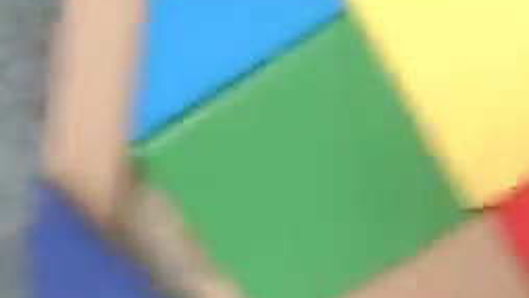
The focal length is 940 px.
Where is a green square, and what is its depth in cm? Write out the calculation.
Pixel: (305, 182)
Edges: (205, 245), (406, 116)
Apparent span = √((406 - 205)² + (245 - 116)²) = 239 px
Actual span ≈ 3.4 cm
Depth = focal length × actual span / apparent span = 940 × 3.4 / 239 = 13.4 cm
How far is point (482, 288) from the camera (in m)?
0.148
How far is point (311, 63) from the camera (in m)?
0.127
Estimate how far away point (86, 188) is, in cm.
12.8
